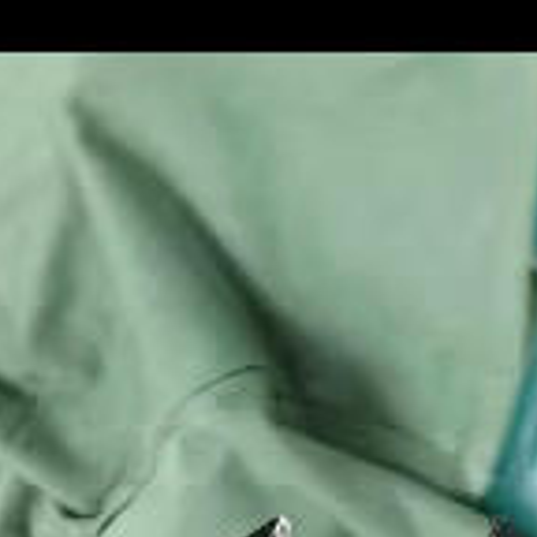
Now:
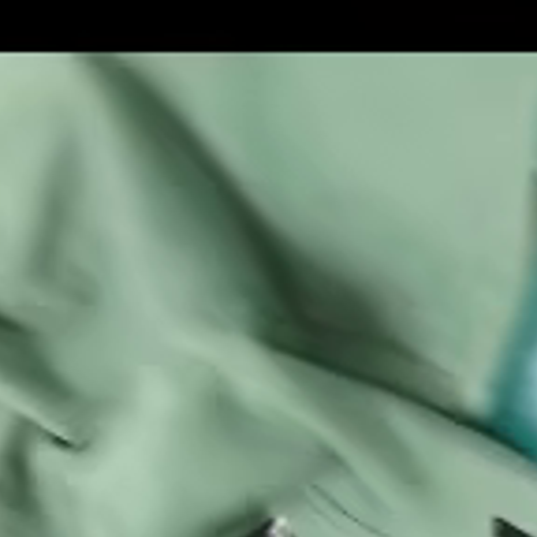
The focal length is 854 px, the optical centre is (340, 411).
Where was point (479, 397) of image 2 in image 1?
[488, 483]
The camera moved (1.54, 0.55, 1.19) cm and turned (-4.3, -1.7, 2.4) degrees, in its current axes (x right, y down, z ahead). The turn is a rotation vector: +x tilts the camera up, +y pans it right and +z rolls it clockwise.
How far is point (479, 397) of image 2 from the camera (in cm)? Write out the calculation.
Match in image 1: (488, 483)
Lens distortion: small
Corrected for the turn = (488, 483) rotated by (4.3, 1.7, -2.4) degrees = (515, 412)
Shift in x = 515 − 479 = 36 px
Pixels from centre = 515 − 340 = 175 px
Depth = (focal length × move right − pixels from centre × move ahead) / shift = (854 × 1.54 − 175 × 1.19) / 36 = (1315.16 − 208.25) / 36 = 1106.91 / 36 = 30.7 cm
